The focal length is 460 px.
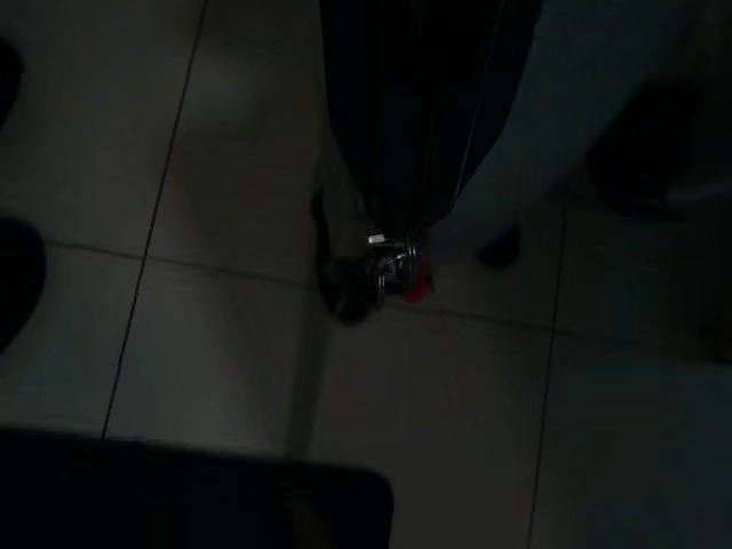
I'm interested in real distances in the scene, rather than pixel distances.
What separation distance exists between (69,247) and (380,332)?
41.5 centimetres

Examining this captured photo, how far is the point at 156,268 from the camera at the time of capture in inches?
23.10

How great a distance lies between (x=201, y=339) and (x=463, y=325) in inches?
13.89

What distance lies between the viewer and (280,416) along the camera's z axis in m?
0.60

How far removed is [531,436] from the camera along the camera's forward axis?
64.8cm

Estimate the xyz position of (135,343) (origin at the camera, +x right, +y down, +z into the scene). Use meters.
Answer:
(-0.291, 0.077, 0.575)

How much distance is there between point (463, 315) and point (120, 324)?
453 millimetres

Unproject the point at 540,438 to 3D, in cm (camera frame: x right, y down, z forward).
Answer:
(25.2, 22.4, 65.1)

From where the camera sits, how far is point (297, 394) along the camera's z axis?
0.60m

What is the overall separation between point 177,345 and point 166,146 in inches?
10.35

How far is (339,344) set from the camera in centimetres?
61.4

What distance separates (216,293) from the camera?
1.951 ft

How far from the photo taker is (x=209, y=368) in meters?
0.59

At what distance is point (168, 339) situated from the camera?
0.58 meters

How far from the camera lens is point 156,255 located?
58.8 centimetres

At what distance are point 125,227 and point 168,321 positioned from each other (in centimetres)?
13.6

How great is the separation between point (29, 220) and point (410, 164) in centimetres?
65.7

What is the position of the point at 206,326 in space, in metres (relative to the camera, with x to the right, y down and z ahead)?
(-0.206, 0.057, 0.590)
